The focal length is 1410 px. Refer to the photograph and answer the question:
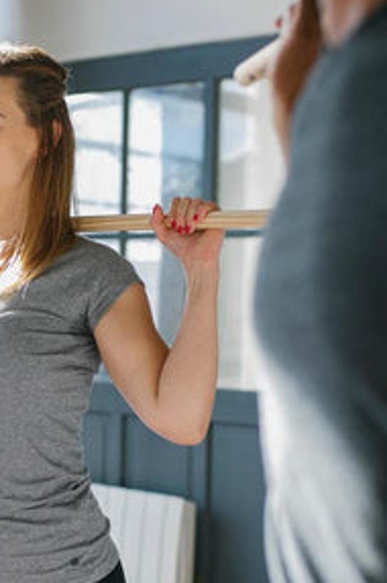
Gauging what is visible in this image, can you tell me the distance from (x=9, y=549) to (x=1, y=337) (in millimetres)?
282

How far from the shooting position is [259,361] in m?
0.74

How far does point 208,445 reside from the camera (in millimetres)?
4294

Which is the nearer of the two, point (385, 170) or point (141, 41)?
point (385, 170)

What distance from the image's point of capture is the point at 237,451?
13.9ft

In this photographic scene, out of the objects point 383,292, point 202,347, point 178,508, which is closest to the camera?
point 383,292

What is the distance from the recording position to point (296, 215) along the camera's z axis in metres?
0.70

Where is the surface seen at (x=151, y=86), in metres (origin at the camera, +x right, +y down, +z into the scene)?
(-0.13, -0.64, 4.48)

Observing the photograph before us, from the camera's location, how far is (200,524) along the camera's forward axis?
169 inches

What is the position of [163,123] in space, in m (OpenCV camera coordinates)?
(-0.09, -0.52, 4.45)

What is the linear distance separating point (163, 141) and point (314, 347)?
3.82 meters

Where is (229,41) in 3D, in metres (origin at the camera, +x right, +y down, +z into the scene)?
(0.10, -0.74, 4.28)

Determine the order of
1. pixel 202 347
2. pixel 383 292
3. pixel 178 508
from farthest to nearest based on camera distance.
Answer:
pixel 178 508, pixel 202 347, pixel 383 292

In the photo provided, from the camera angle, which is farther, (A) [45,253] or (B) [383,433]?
(A) [45,253]

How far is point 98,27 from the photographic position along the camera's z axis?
465 cm

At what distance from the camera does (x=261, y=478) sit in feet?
13.7

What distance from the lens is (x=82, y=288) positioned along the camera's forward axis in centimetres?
191

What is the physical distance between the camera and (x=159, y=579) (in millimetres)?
4202

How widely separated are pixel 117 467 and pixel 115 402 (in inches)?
8.3

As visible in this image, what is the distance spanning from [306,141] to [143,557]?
3.65 metres

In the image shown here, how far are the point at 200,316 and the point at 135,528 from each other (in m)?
2.55

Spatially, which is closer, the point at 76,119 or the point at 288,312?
the point at 288,312

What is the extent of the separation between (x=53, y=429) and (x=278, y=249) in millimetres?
1204
